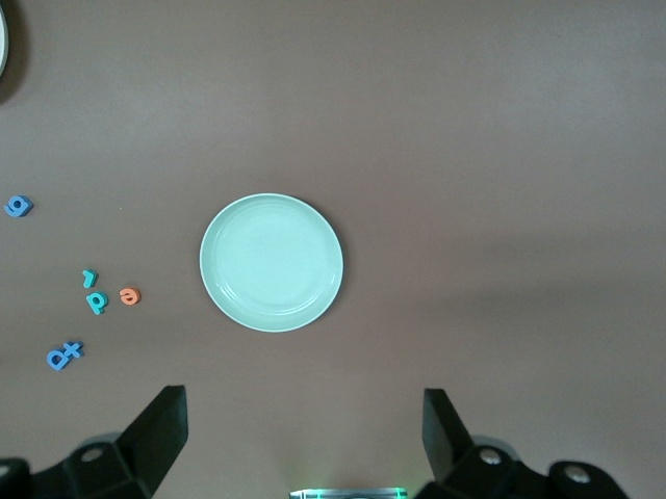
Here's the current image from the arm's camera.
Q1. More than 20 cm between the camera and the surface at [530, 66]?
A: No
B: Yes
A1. B: Yes

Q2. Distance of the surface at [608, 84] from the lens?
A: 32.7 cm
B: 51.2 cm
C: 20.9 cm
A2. B: 51.2 cm

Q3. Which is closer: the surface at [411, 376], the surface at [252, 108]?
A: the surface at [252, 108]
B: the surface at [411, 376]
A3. A: the surface at [252, 108]

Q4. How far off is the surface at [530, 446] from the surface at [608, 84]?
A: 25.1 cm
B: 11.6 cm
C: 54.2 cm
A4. C: 54.2 cm

